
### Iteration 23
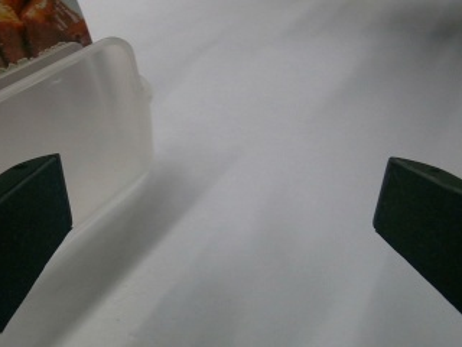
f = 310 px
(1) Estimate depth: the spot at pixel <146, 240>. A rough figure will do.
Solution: 6 inches.

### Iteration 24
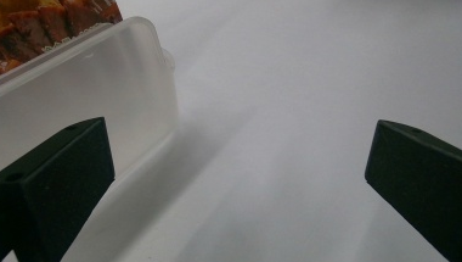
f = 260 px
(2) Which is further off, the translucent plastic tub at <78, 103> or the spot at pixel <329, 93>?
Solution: The spot at pixel <329, 93>.
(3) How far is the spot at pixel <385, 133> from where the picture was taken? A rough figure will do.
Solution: 3 inches.
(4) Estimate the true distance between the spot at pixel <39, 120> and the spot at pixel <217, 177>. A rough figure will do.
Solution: 4 inches.
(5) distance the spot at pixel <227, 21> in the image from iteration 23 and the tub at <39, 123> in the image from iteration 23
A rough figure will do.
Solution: 10 inches.
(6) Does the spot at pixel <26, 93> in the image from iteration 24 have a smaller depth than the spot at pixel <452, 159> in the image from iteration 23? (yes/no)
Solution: Yes.
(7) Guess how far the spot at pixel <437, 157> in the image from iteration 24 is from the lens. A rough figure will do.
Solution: 3 inches.
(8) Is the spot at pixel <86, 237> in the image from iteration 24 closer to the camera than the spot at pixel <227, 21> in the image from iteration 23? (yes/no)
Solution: Yes.
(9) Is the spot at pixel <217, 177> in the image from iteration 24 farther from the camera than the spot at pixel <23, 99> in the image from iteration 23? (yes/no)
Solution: Yes.
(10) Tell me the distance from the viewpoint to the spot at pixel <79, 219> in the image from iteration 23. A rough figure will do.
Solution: 6 inches.
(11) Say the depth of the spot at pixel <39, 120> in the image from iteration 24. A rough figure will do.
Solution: 4 inches.
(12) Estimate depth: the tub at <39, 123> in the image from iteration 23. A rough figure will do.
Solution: 4 inches.
